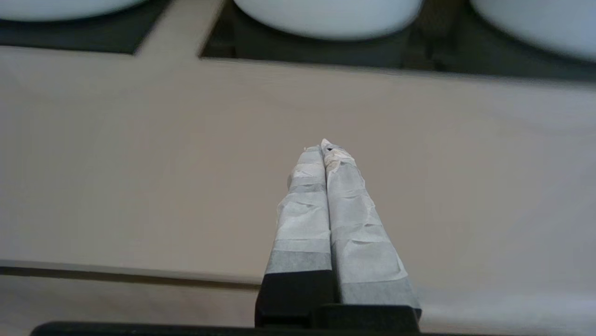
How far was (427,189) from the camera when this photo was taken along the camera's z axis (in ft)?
0.865

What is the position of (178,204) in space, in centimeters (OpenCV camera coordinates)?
(-10.1, 3.0, 24.8)

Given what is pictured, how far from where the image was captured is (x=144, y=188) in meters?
0.257

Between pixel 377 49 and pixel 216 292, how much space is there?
34.1 centimetres

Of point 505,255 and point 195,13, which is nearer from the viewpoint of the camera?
point 505,255

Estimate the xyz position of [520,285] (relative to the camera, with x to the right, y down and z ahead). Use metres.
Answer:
(0.162, 0.085, 0.217)

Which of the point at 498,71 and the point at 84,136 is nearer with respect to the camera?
the point at 84,136

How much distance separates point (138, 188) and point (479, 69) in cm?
40.5

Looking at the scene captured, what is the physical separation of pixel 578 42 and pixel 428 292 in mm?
391

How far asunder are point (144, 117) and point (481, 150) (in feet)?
1.118

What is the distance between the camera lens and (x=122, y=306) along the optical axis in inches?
8.14

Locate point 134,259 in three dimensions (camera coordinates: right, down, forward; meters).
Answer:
(-0.123, 0.067, 0.221)

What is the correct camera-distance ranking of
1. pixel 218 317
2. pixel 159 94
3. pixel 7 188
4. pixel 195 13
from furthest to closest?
1. pixel 195 13
2. pixel 159 94
3. pixel 7 188
4. pixel 218 317

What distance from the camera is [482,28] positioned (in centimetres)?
43.2

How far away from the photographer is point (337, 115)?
0.314m

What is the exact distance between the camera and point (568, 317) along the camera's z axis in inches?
8.09

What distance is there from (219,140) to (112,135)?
0.347ft

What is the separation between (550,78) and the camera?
14.32 inches

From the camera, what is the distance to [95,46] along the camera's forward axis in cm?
37.4

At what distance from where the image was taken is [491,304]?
0.684ft

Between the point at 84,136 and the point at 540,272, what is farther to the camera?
the point at 84,136

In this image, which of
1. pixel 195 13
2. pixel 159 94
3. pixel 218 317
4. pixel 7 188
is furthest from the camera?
pixel 195 13
